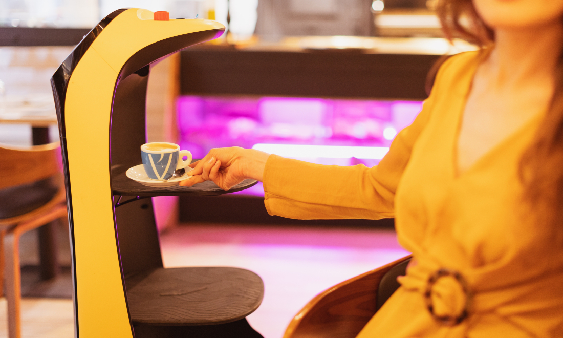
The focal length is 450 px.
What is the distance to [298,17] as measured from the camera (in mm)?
4562

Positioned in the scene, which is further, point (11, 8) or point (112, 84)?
point (11, 8)

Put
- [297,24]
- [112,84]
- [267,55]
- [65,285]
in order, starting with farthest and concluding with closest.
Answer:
1. [297,24]
2. [267,55]
3. [65,285]
4. [112,84]

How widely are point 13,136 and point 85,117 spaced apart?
2.55m

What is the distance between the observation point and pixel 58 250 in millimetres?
2328

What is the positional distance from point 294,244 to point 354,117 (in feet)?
3.19

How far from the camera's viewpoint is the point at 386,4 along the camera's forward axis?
447 centimetres

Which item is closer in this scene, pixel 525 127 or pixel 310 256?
pixel 525 127

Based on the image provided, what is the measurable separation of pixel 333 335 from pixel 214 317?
0.30 meters

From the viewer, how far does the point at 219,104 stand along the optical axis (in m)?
3.13

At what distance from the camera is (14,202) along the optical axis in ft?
5.71

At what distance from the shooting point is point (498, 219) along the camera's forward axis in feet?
1.94

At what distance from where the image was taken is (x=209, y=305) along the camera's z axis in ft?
3.51

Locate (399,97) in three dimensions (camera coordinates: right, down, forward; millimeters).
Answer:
(733, -445, 2760)

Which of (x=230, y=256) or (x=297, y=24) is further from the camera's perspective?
(x=297, y=24)

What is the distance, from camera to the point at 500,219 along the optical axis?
23.3 inches

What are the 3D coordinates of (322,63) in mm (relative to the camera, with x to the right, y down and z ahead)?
(256, -654, 2775)

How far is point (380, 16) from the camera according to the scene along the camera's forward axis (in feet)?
14.8

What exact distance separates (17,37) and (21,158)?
186 centimetres

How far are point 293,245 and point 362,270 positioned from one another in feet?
1.65

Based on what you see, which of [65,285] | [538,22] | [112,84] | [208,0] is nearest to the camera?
[538,22]

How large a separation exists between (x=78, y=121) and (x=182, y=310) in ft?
1.60

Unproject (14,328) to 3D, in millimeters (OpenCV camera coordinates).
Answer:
(-999, 595, 1670)
